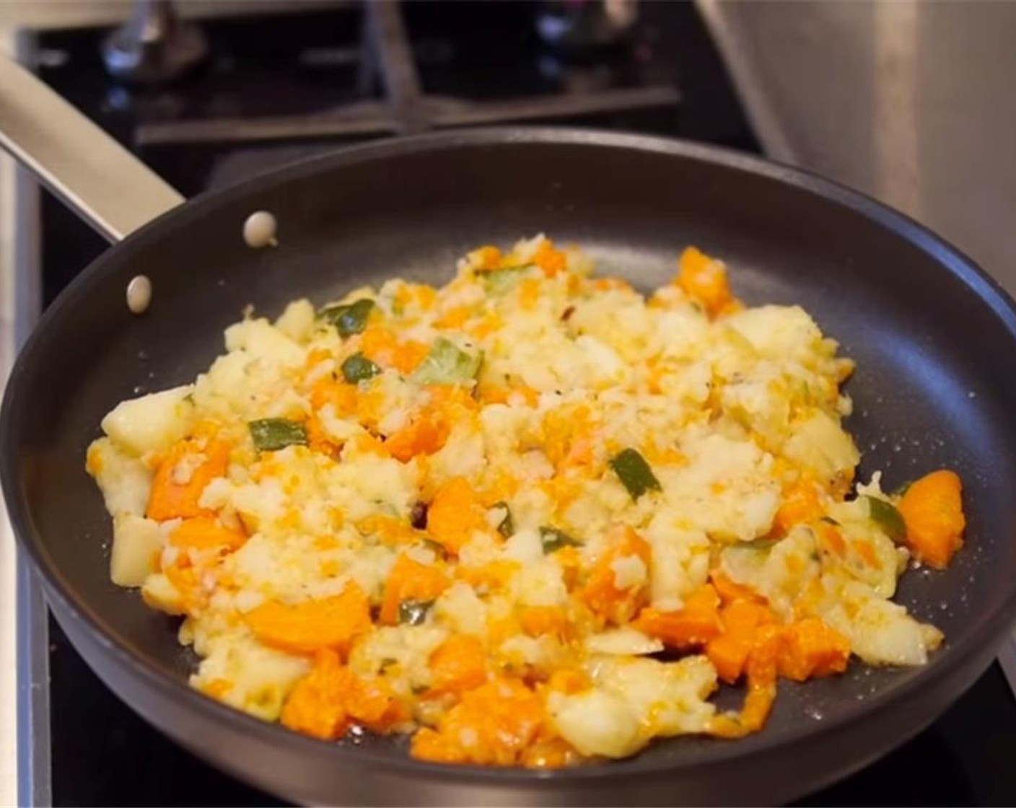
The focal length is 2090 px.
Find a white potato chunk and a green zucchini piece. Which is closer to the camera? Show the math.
White potato chunk: at (662, 691), depth: about 49.8 cm
Green zucchini piece: at (447, 365), depth: about 58.2 cm
Depths: 49.8 < 58.2
Answer: white potato chunk
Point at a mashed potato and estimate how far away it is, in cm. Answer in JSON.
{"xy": [519, 511], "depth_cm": 53.9}
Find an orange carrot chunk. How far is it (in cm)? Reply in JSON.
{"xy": [485, 726], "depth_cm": 48.3}
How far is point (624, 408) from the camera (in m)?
0.567
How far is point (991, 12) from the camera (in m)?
0.675
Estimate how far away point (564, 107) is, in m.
0.739
